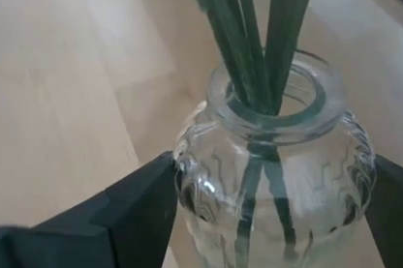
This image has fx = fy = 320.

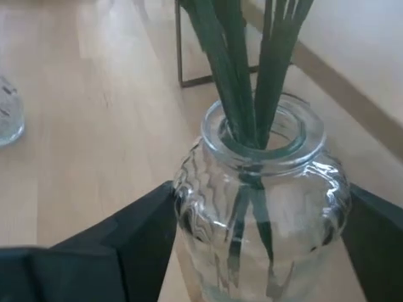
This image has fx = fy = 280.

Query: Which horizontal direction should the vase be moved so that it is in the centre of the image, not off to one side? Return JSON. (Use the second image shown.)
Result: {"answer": "left"}
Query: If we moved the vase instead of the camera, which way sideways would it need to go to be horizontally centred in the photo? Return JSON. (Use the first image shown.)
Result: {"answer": "left"}
